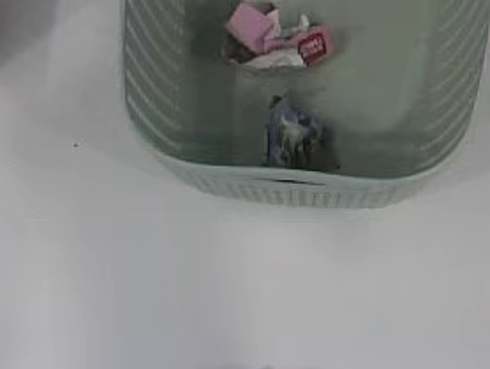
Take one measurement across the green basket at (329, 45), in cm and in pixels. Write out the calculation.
Physical size ≈ 15.6 cm
Edges: (124, 45), (485, 45)
Size in pixels = 485 - 124 = 361 px
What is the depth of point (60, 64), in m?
0.464
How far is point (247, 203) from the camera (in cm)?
44.3
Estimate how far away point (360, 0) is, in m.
0.462
